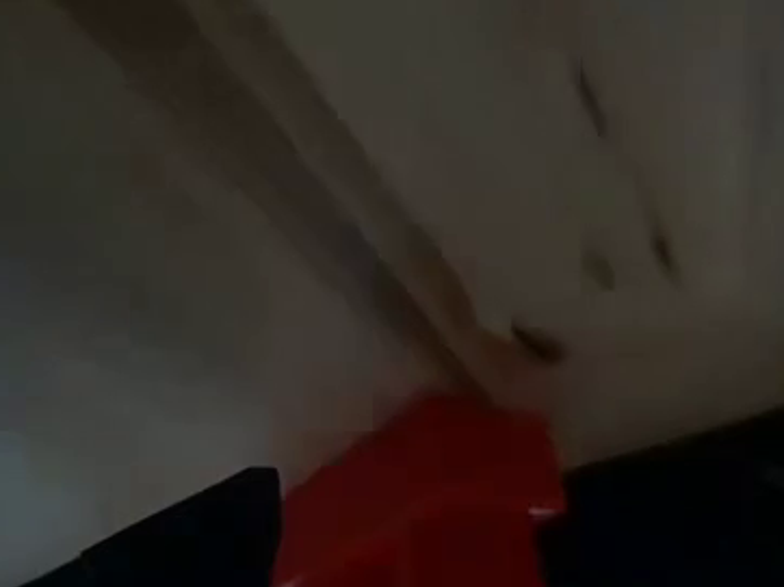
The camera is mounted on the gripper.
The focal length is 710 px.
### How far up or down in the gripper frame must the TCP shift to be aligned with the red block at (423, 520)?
Nudge it 0.008 m down.

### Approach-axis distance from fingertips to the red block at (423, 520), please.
0.005 m from the fingertips.

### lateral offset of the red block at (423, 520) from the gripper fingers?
Close to 0.015 m left.

